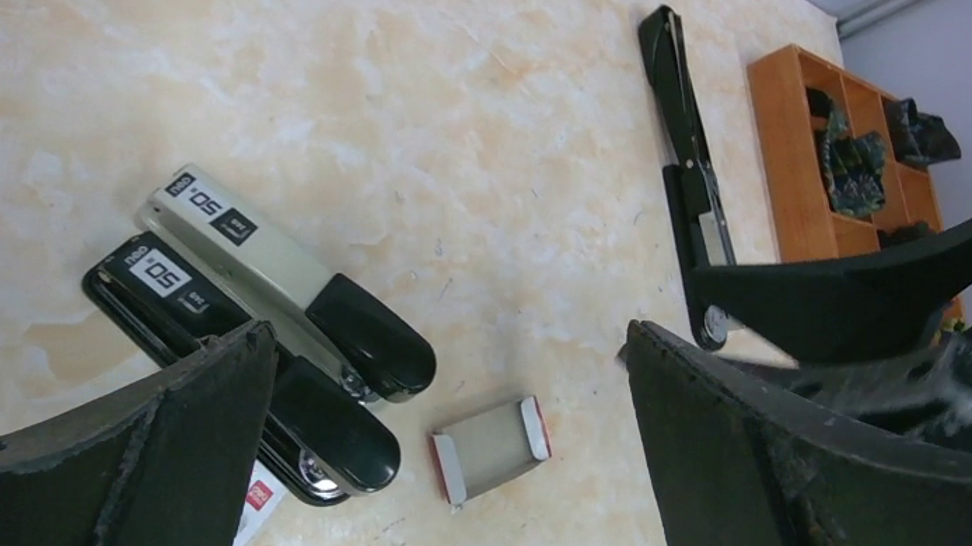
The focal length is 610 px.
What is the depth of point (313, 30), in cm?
35.0
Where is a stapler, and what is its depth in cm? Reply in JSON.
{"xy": [371, 352], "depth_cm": 26.0}
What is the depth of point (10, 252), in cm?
24.8
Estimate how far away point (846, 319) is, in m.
0.25
